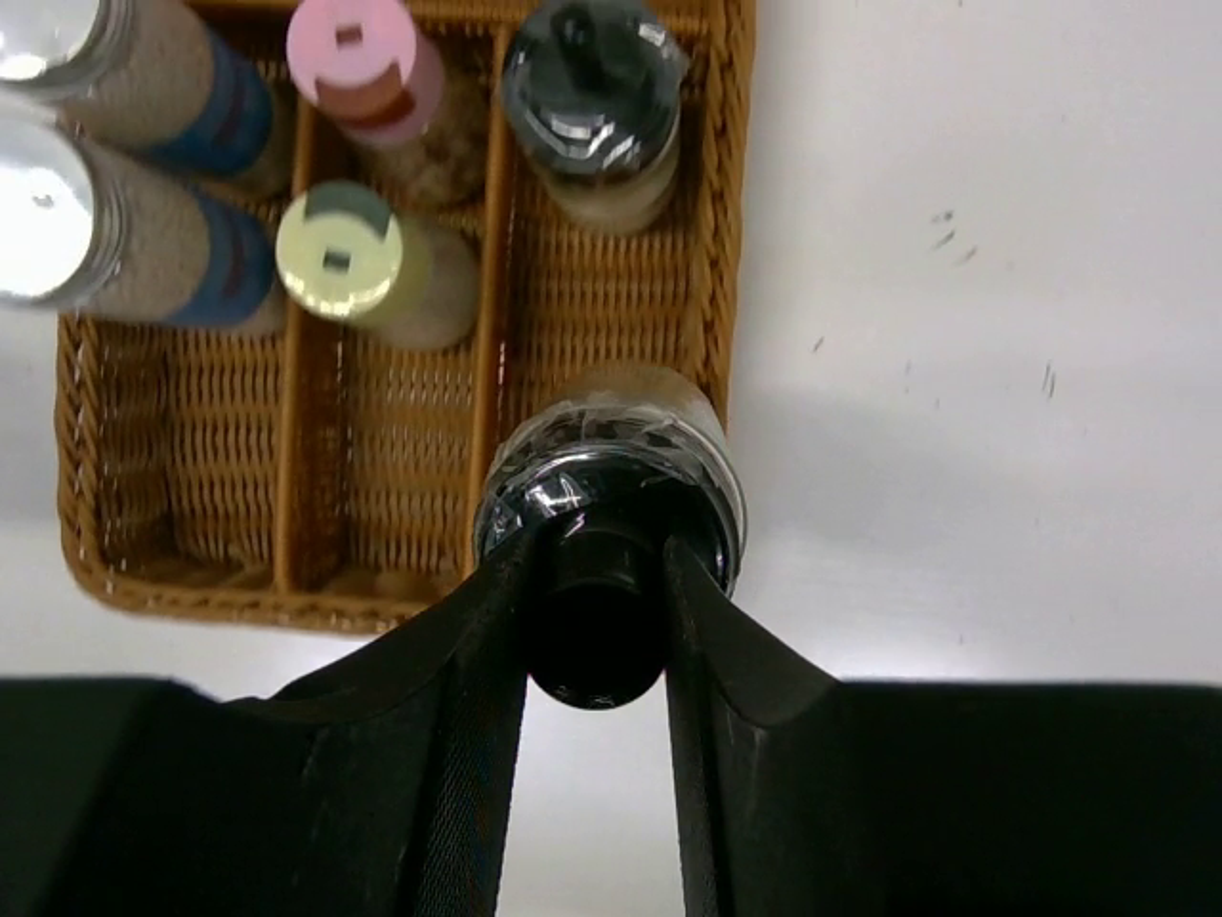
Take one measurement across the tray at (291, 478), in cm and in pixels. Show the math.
Real size ≈ 33.7 cm
Edge pixels: (66, 558), (740, 198)
Size in pixels = √((740 - 66)² + (558 - 198)²) = 764 px
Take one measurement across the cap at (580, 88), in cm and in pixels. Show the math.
Real size ≈ 6.0 cm
Edge pixels: (503, 88), (678, 88)
Size in pixels = 678 - 503 = 175 px
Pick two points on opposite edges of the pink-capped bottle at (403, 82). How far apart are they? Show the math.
Real size ≈ 4.6 cm
Edge pixels: (348, 135), (438, 50)
Size in pixels = √((438 - 348)² + (135 - 50)²) = 124 px
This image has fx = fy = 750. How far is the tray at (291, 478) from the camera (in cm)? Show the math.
Distance from the camera = focal length × real size / size in pixels = 750 × 33.7 / 764 = 33.1 cm
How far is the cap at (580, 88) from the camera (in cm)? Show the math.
Distance from the camera = focal length × real size / size in pixels = 750 × 6.0 / 175 = 25.7 cm
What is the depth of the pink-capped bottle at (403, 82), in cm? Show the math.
Distance from the camera = focal length × real size / size in pixels = 750 × 4.6 / 124 = 27.8 cm
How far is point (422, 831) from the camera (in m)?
0.066
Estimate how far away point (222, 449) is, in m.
0.382
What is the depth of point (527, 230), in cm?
36.8
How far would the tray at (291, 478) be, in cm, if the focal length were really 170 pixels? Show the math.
Distance from the camera = focal length × real size / size in pixels = 170 × 33.7 / 764 = 7.5 cm
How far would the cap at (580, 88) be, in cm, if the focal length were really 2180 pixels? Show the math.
Distance from the camera = focal length × real size / size in pixels = 2180 × 6.0 / 175 = 74.7 cm
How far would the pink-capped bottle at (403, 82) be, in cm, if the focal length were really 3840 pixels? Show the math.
Distance from the camera = focal length × real size / size in pixels = 3840 × 4.6 / 124 = 142.5 cm
